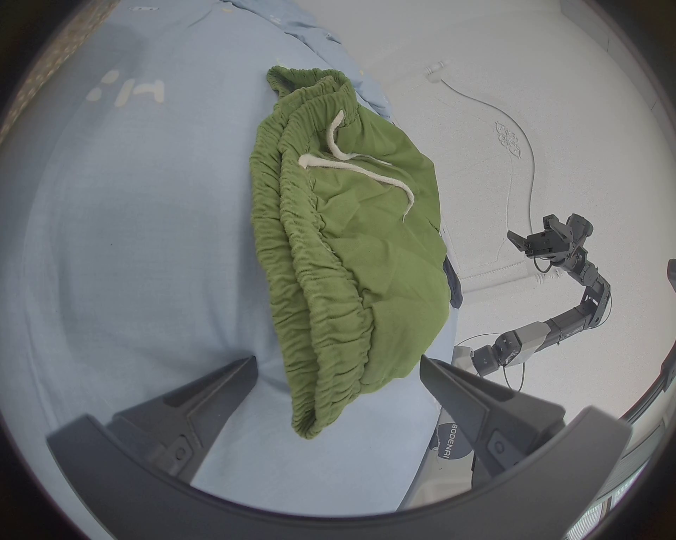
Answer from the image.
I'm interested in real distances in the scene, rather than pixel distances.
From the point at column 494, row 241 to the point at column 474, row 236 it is 11 cm.
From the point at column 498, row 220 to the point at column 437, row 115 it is 68 cm.
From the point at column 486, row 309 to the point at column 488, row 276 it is 17 cm.
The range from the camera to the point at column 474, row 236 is 77 cm.
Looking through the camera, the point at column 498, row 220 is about 68 cm away.
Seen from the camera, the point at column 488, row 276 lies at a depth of 75 cm.
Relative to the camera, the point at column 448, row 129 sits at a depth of 74 cm.
